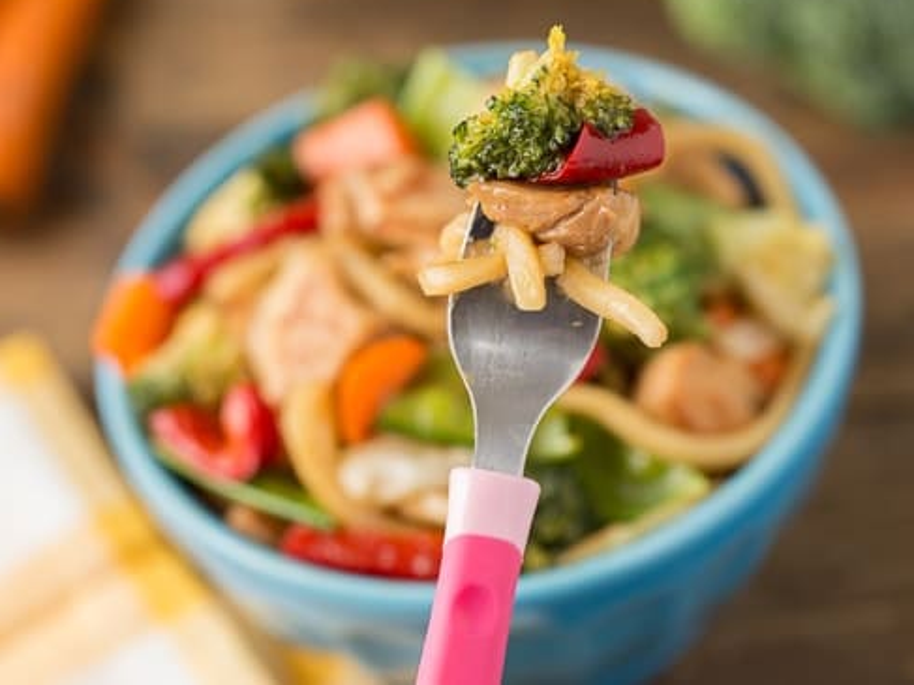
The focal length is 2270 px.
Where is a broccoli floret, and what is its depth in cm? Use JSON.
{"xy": [537, 117], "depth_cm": 31.0}
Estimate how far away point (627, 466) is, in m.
0.427
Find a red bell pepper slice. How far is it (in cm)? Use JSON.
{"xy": [254, 239], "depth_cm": 46.1}
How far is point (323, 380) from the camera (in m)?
0.432
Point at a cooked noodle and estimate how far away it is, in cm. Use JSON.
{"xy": [323, 456], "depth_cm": 42.3}
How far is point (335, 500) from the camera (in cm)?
42.2
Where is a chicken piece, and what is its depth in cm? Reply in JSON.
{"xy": [563, 213], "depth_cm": 31.7}
